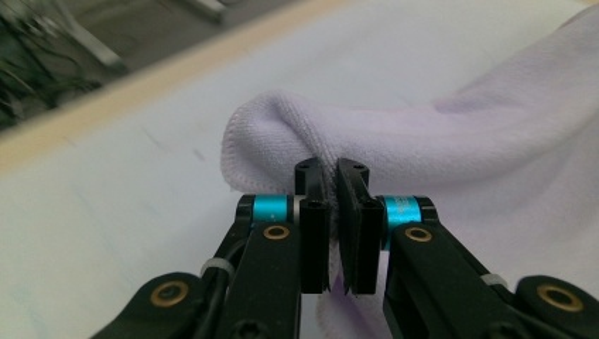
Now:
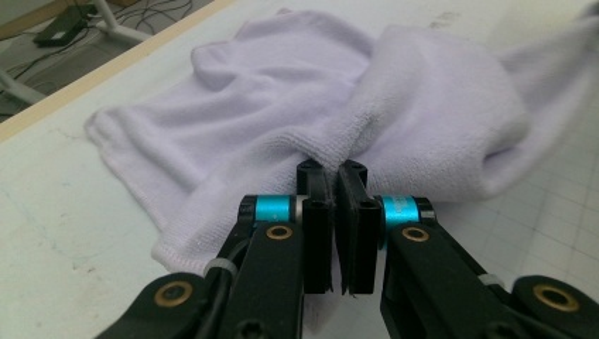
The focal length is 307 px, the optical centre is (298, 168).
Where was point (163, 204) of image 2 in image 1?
hidden
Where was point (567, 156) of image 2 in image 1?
out of view
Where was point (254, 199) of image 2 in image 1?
on the gripper
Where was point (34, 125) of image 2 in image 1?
[118, 117]
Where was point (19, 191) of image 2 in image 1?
[97, 204]
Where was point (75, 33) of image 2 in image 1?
out of view
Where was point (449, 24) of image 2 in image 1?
out of view
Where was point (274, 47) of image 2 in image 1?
[398, 75]
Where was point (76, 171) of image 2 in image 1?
[163, 194]
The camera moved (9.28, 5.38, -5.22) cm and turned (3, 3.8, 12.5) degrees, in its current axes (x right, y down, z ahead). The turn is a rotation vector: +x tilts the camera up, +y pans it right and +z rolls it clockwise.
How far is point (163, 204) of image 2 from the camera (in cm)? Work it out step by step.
Match in image 1: hidden, so can't triangulate
Depth by eye ≈ 25.2 cm
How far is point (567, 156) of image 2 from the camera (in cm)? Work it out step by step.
Match in image 1: out of view, so can't triangulate
Depth by eye ≈ 25.0 cm
